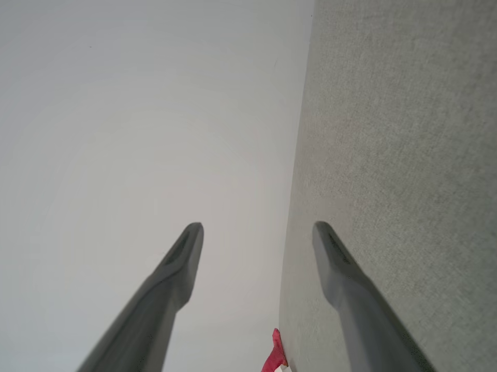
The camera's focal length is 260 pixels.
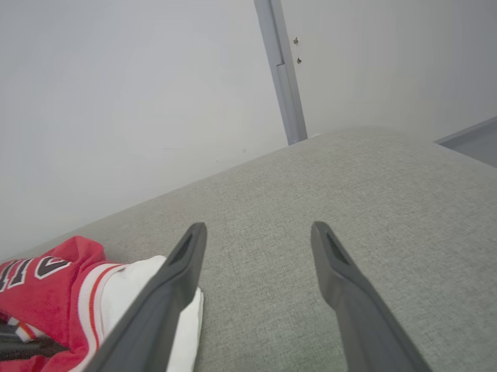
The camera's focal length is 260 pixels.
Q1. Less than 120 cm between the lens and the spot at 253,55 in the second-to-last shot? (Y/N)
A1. Y

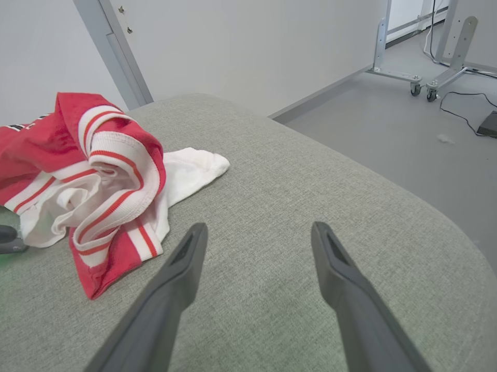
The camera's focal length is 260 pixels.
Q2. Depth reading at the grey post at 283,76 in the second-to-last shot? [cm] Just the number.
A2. 56.7

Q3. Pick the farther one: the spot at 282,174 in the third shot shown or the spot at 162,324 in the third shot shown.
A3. spot at 282,174 in the third shot shown

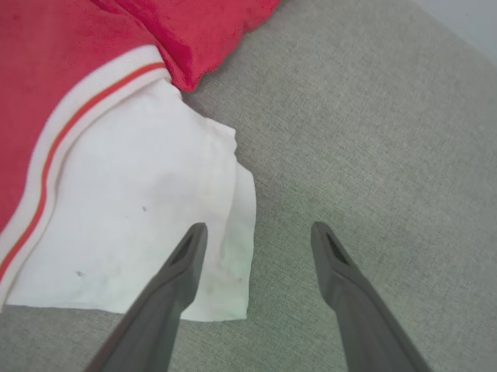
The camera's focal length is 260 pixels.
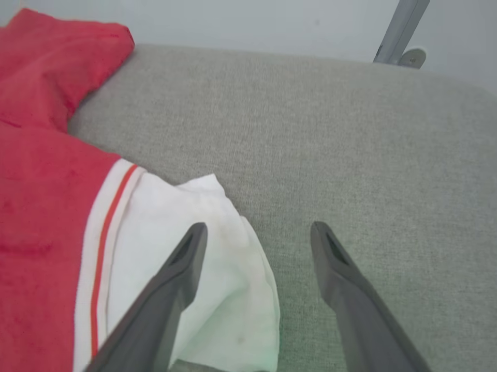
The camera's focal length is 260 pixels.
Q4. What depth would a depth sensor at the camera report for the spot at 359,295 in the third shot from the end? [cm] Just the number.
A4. 7.6

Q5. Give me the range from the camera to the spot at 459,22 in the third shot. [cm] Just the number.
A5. 99.4

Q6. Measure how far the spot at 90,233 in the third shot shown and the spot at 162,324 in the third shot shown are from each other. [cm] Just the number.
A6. 12.3

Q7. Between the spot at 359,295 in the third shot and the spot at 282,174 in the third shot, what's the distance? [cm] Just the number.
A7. 17.8

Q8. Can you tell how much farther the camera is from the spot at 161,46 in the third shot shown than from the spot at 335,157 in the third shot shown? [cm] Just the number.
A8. 34.1

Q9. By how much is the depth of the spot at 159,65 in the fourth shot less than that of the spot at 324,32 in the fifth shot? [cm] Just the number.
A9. 24.4

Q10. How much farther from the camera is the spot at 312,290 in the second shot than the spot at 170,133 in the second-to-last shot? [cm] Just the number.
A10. 5.6

